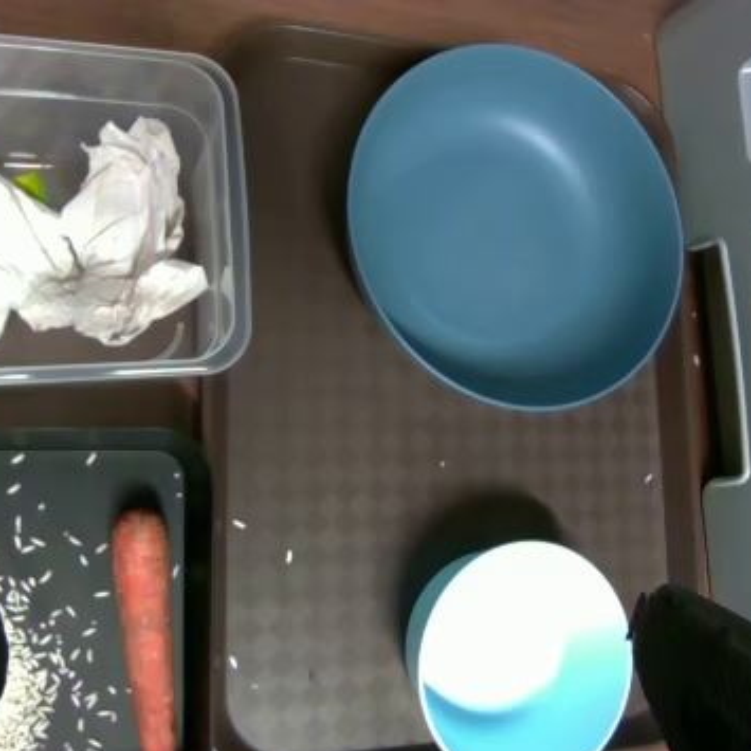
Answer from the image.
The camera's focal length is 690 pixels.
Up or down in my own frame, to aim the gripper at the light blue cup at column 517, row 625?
Down.
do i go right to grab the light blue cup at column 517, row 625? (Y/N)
Y.
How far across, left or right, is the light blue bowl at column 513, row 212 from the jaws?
Right by 123 millimeters.
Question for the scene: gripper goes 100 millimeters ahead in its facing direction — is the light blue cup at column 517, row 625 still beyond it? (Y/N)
Y.
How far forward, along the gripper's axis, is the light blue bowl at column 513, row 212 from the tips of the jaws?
Approximately 355 millimeters.
